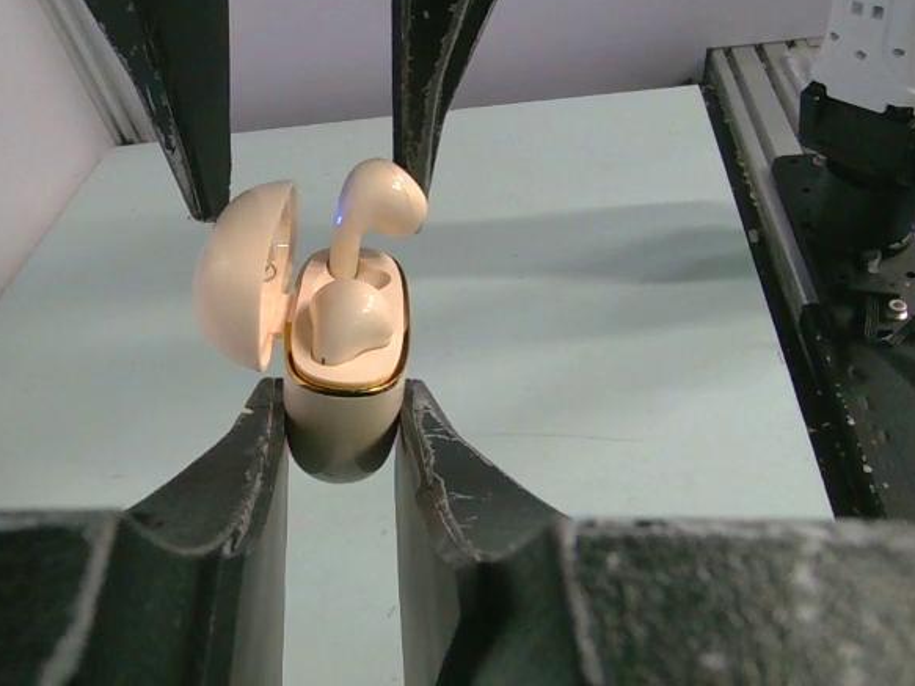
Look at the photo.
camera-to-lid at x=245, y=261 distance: 113 mm
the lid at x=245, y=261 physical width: 16 mm
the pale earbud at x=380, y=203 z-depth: 138 mm
